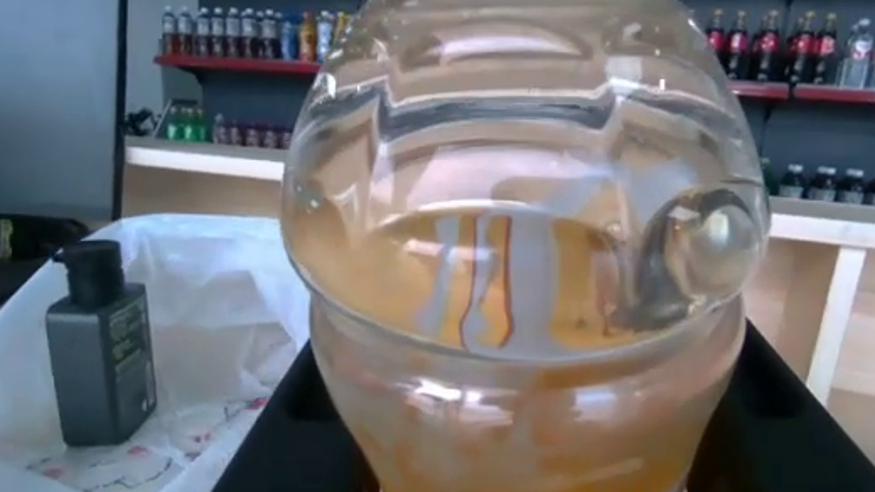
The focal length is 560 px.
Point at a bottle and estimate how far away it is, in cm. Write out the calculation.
Pixel: (98, 322)
Edges: (88, 241), (110, 444)
Apparent size = √((110 − 88)² + (444 − 241)²) = 204 px
True size ≈ 14.0 cm
Distance = focal length × true size / apparent size = 560 × 14.0 / 204 = 38.4 cm
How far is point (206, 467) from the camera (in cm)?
26.7
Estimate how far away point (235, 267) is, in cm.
45.9
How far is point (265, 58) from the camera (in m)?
1.890
